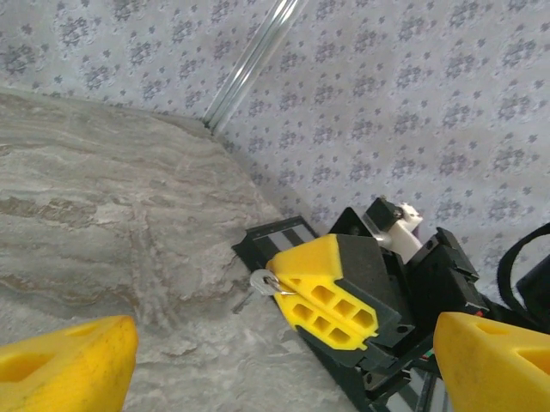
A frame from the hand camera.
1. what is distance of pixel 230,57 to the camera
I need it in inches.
29.8
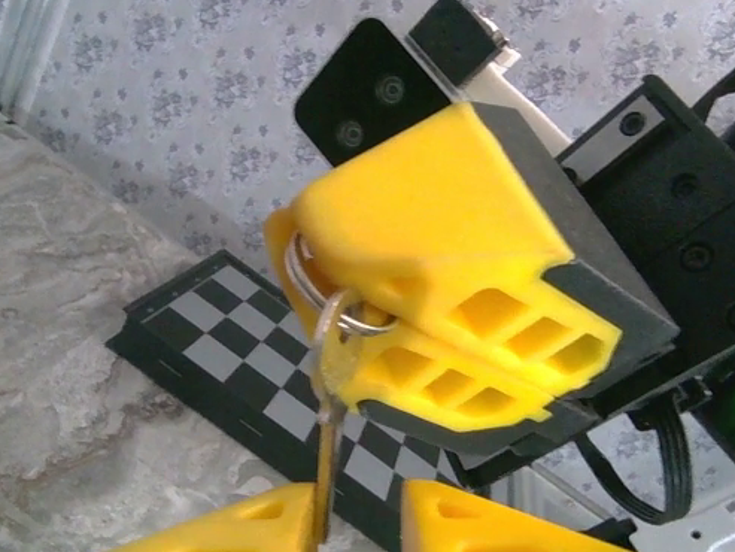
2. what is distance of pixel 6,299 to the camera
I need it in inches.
17.7
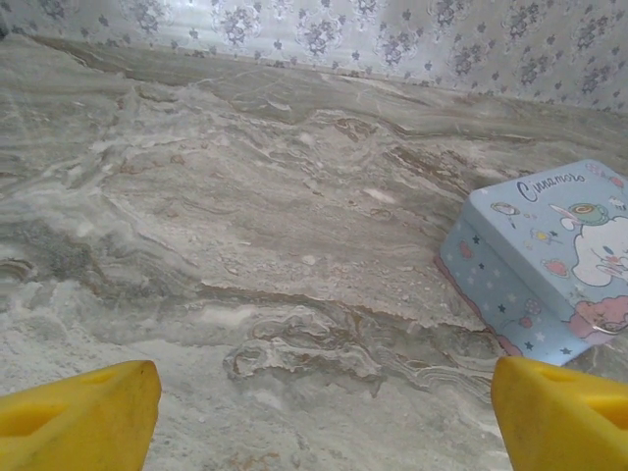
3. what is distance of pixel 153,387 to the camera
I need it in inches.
3.6
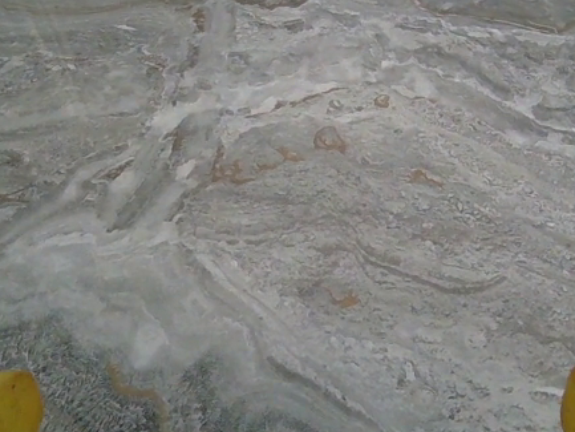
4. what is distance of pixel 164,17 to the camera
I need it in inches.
11.0
